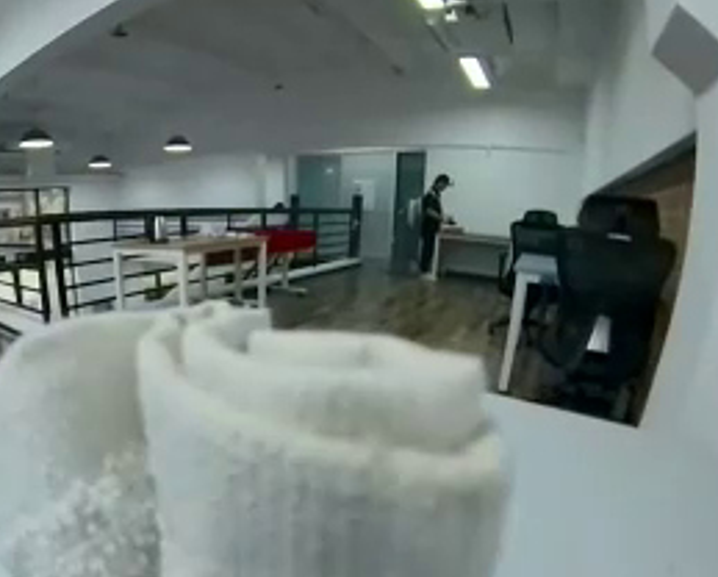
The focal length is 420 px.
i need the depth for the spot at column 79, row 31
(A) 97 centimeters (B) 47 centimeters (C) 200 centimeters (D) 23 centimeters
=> (C) 200 centimeters
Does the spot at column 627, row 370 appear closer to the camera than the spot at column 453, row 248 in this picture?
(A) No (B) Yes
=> (B) Yes
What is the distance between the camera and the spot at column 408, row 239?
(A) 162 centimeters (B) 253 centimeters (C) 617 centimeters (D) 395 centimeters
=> (C) 617 centimeters
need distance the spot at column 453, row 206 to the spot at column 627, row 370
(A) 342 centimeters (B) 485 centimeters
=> (B) 485 centimeters
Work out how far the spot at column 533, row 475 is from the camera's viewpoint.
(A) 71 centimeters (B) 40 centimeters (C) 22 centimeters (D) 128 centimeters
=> (B) 40 centimeters
